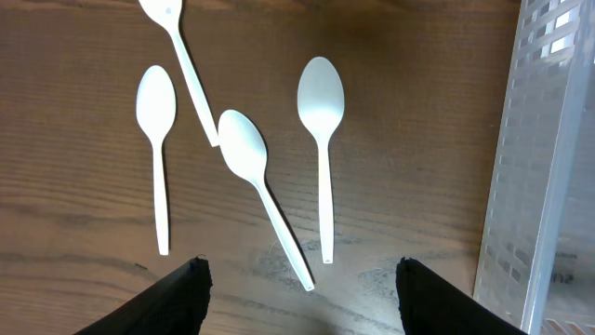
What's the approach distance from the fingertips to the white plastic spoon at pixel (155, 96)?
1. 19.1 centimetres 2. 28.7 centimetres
1
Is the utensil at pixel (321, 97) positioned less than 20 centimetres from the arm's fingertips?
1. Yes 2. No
1
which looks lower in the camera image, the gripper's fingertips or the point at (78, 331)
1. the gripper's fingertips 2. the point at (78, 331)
2
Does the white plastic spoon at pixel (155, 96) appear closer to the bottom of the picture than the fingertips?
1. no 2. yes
1
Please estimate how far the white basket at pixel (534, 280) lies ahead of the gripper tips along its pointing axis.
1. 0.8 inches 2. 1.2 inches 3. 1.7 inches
3
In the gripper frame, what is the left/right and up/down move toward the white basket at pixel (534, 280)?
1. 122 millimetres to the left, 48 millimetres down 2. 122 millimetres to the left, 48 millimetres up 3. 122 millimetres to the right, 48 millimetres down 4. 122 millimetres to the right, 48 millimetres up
3
